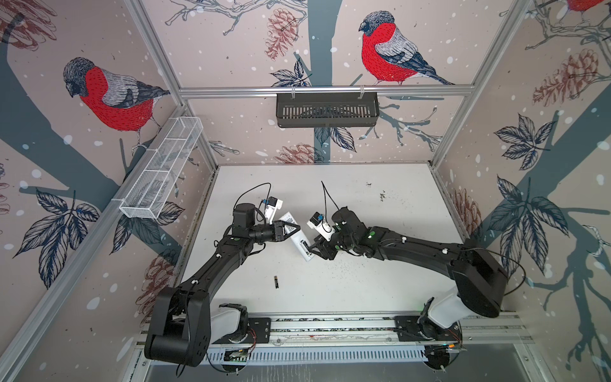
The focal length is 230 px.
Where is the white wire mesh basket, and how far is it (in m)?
(150, 194), 0.732 m
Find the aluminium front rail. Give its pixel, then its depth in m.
(318, 330), 0.761 m
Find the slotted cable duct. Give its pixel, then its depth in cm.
(255, 355), 71.1 cm
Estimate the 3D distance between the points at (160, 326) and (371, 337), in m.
0.607
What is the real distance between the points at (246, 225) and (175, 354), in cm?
33.0
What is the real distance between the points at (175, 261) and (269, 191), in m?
0.562
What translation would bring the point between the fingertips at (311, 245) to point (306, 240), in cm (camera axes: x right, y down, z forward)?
-1.7, -2.0, -0.7
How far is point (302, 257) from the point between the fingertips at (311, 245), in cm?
5.2
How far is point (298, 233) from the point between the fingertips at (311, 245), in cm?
6.5
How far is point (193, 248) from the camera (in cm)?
95.1
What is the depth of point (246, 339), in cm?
72.8
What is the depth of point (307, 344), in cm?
72.4
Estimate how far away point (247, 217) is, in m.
0.687
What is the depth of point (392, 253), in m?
0.578
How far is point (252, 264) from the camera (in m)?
0.907
